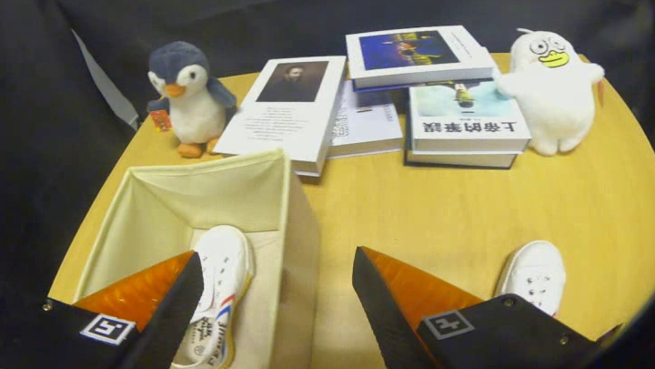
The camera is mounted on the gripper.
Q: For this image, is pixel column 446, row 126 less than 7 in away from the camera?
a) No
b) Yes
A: a
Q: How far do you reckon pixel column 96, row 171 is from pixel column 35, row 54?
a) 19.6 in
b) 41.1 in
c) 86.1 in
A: a
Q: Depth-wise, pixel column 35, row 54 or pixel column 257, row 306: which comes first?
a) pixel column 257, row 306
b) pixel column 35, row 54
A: a
